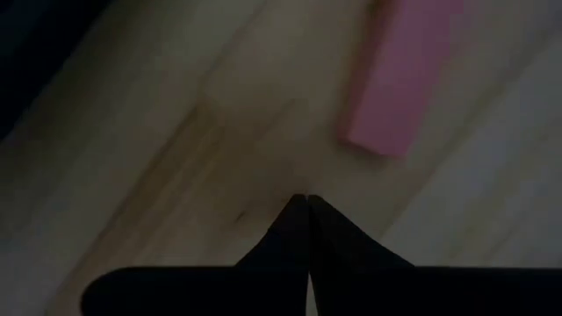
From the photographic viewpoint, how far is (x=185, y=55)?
9.3 cm

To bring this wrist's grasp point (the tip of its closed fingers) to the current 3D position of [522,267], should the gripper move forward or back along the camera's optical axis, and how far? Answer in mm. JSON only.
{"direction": "forward", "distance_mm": 26}

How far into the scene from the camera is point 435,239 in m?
0.124

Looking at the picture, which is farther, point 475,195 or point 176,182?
point 475,195

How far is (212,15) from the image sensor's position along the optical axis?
0.092 m

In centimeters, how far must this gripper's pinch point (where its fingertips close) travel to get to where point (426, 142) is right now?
5.5

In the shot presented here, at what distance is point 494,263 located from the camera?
0.132 m

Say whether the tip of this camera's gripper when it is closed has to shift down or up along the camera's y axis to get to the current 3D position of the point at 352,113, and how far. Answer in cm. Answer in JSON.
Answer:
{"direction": "up", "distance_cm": 3.6}

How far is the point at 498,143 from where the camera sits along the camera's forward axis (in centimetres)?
11.9

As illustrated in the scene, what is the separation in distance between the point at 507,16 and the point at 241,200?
0.124m

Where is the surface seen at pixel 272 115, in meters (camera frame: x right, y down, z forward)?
(-0.004, -0.016, 0.101)

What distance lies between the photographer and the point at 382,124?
4.16 inches

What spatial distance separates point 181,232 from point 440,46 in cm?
11.7

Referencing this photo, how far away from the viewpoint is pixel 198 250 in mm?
107

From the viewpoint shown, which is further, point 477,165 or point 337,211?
point 477,165

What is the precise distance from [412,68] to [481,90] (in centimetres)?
3.5

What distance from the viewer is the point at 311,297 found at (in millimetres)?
119

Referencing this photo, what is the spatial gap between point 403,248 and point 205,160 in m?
0.091

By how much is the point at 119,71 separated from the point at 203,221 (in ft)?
0.190

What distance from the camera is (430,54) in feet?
0.339

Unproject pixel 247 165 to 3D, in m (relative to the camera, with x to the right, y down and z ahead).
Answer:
(-0.013, 0.002, 0.104)

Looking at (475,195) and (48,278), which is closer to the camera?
(48,278)

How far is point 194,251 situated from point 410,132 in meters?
0.094

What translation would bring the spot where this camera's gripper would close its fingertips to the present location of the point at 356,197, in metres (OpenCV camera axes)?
(0.019, -0.005, 0.004)

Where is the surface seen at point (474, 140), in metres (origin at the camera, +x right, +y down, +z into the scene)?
(0.080, -0.009, 0.117)
